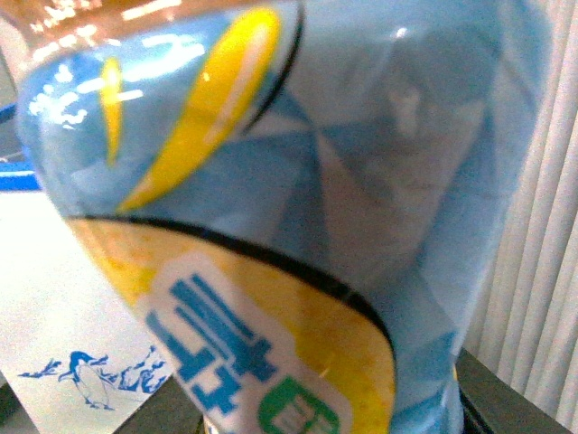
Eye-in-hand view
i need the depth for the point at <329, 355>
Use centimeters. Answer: 6.4
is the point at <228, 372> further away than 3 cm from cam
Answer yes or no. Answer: yes
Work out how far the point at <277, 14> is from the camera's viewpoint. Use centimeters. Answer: 5.2
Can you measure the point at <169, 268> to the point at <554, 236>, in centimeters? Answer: 52.5
